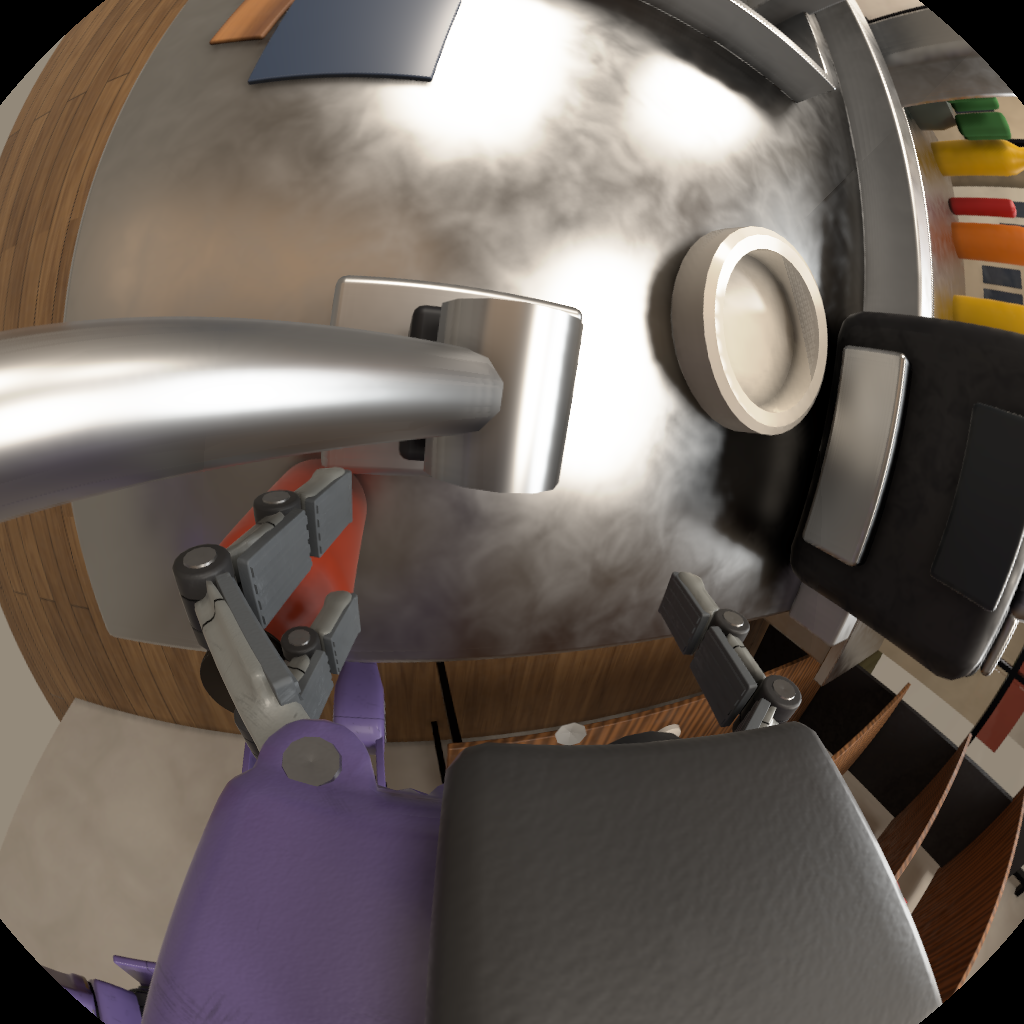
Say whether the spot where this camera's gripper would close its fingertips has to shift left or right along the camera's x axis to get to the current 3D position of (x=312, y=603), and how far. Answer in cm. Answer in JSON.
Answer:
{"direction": "left", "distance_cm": 9.4}

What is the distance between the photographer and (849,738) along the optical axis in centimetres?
138.8

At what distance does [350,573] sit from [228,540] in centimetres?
7.0

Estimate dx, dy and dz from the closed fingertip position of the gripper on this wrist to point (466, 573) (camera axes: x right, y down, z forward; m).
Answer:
(-0.045, 0.034, 0.227)

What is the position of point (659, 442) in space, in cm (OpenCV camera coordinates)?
(15.4, -7.3, 38.8)

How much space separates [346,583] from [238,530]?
0.06m

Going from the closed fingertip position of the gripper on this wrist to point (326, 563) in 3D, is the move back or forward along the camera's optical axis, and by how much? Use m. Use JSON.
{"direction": "forward", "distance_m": 0.025}

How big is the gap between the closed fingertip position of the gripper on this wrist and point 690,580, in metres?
0.07

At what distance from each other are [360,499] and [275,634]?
0.544 feet

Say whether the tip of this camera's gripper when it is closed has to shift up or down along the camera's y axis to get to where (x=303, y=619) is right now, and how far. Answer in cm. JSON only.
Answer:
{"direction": "down", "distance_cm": 2.3}

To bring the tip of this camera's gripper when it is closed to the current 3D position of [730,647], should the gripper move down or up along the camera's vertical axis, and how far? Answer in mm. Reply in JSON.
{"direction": "down", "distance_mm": 18}

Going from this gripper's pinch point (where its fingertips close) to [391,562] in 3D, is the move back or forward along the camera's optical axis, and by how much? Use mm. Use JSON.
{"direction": "forward", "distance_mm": 201}

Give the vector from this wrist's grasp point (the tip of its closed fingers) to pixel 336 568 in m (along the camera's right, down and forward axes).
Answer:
(-0.089, 0.002, 0.031)

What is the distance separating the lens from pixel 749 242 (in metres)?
0.27

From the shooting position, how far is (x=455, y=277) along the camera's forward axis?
0.28 m

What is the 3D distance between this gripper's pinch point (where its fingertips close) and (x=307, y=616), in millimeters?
99

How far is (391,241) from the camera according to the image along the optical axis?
25.6 cm

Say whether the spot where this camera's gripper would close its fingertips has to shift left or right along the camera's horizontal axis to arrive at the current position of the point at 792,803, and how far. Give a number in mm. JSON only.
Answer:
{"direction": "right", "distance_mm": 18}

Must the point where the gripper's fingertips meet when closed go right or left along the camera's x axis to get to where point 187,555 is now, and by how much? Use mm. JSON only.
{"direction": "left", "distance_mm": 73}

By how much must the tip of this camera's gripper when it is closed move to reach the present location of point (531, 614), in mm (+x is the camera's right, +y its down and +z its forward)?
(20, 85, 266)
